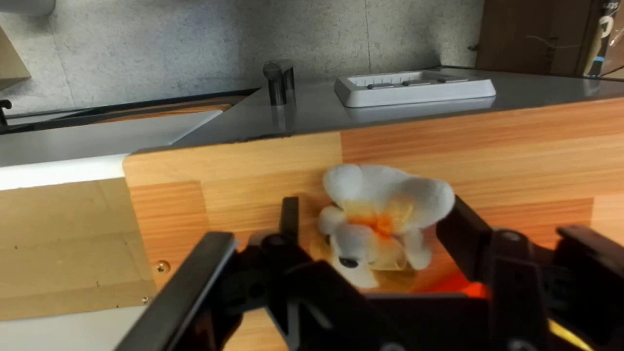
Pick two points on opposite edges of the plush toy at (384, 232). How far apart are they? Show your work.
True size ≈ 4.3 cm
Endpoints: (380, 270), (391, 167)
Size in the image = √((391 − 380)² + (270 − 167)²) = 104 px
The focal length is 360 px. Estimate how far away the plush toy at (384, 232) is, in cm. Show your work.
Depth = focal length × true size / size in the image = 360 × 4.3 / 104 = 14.9 cm
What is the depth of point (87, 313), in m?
0.306
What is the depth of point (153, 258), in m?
0.188
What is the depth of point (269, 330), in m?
0.199
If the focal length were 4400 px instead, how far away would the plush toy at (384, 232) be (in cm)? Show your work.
Depth = focal length × true size / size in the image = 4400 × 4.3 / 104 = 181.9 cm
